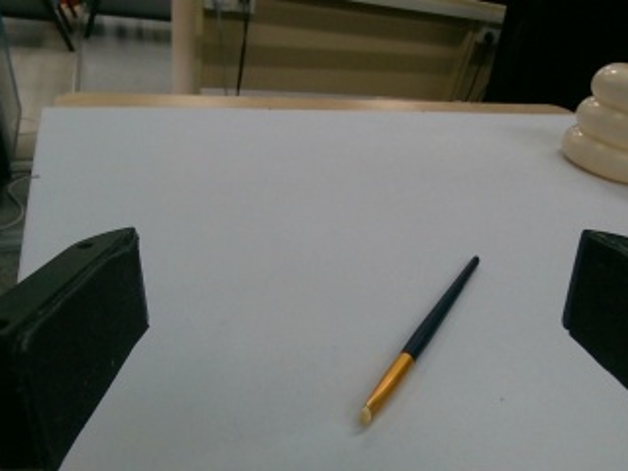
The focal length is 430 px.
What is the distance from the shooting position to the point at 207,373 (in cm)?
16.9

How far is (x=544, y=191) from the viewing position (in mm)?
384

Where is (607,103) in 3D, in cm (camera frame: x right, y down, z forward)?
(29.0, -13.1, 42.0)

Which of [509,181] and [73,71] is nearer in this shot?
[509,181]

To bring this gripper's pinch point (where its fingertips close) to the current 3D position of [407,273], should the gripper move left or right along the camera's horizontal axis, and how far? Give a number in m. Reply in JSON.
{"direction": "right", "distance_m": 0.045}

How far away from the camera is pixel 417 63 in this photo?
1.845 metres

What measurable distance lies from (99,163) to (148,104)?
7.06 inches

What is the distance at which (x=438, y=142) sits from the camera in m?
0.444

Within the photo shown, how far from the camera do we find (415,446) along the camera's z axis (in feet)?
0.524

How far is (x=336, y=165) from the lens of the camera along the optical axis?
351mm

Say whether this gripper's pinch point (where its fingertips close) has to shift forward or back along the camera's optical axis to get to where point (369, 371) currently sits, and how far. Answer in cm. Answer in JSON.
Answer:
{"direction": "forward", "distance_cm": 7.2}

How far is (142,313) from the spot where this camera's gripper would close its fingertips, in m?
0.052

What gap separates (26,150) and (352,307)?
1805mm

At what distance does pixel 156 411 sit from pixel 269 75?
162.1 centimetres

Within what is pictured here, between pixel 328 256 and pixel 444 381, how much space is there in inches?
3.68

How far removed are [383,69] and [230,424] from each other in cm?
184.9

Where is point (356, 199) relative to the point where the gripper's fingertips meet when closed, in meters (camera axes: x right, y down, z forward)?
(0.022, -0.028, 0.198)

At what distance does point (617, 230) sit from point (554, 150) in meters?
0.169

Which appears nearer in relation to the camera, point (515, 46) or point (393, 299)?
point (393, 299)

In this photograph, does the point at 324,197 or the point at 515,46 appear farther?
the point at 515,46

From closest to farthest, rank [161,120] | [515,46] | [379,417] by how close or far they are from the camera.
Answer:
[379,417], [161,120], [515,46]

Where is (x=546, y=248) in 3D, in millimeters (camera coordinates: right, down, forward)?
(164, 9, 300)

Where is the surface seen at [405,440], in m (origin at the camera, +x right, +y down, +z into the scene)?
(0.035, 0.078, 0.161)

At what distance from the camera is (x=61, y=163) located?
11.01 inches

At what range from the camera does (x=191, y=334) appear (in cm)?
18.3

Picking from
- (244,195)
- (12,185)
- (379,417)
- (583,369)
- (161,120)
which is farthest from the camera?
(12,185)

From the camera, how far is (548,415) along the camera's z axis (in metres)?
0.181
